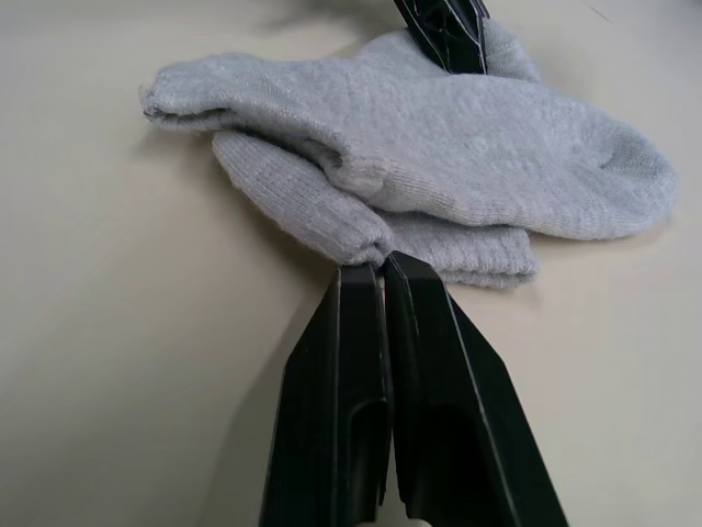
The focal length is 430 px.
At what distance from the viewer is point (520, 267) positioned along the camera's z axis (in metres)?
0.115

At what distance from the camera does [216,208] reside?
0.386 ft

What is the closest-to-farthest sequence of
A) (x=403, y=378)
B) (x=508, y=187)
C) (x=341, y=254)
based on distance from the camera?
(x=403, y=378) → (x=341, y=254) → (x=508, y=187)

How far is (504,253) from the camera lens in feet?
0.380

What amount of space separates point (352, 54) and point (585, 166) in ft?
0.359

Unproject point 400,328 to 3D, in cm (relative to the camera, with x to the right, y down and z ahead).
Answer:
(0.8, 1.1, 6.8)

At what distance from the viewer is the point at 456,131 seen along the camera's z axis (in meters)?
0.135

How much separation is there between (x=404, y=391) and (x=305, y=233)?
44 mm

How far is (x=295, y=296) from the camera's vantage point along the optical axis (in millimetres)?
107

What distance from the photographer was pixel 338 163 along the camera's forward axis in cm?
10.1

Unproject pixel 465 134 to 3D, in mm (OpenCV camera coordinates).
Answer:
(36, -39, 135)

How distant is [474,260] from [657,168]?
0.097 meters

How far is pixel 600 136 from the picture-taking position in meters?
0.161

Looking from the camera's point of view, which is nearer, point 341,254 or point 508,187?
point 341,254

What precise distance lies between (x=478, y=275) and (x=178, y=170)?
0.292 feet

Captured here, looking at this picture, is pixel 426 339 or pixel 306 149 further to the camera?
pixel 306 149

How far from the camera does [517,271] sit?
0.116 metres

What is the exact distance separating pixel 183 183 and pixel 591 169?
0.444 feet

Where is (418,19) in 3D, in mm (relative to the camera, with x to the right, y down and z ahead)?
(28, -101, 182)

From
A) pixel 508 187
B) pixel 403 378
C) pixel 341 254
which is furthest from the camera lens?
pixel 508 187

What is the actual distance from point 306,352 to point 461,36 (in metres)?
0.161

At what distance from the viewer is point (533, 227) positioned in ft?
0.412

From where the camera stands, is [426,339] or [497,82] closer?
[426,339]
